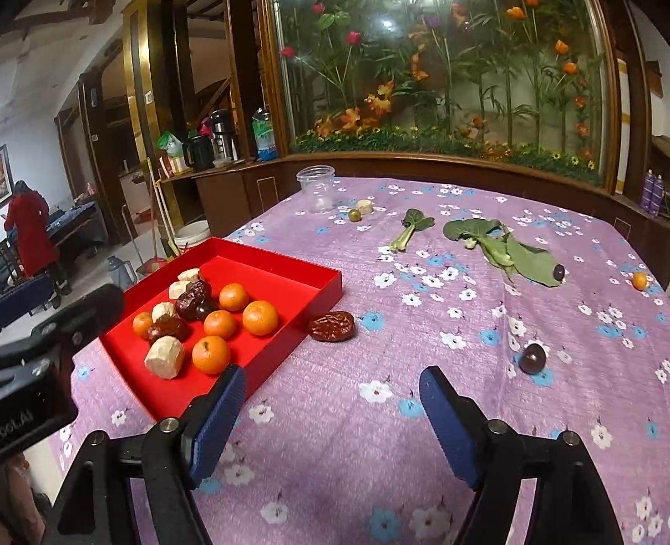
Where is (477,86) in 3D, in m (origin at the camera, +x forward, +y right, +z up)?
(0.996, 0.678, 0.906)

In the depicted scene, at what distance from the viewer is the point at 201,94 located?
5.812 ft

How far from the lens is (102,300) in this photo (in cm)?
9.1

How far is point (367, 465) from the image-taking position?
15.6 cm

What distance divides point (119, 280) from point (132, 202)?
2672mm

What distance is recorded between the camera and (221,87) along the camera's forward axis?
160.1 cm

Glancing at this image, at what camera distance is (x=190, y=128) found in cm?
183.1

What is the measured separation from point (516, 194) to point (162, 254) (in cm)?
260.9

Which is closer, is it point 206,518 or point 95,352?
point 206,518

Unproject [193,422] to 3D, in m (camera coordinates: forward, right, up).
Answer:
(0.067, -0.043, -0.044)

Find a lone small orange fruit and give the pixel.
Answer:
[640, 280]

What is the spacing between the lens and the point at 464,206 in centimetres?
55.3

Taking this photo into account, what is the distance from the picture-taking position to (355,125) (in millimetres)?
1299

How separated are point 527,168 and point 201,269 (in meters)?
1.389

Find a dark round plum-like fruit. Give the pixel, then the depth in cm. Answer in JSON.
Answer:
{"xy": [532, 358], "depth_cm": 19.2}

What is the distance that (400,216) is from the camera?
508 millimetres

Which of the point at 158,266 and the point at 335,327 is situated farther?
the point at 158,266

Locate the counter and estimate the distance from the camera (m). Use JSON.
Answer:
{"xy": [427, 298], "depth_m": 0.294}

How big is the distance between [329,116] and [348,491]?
5.100 feet

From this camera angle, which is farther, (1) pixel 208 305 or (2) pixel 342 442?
(1) pixel 208 305

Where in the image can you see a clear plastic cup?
[318,190]
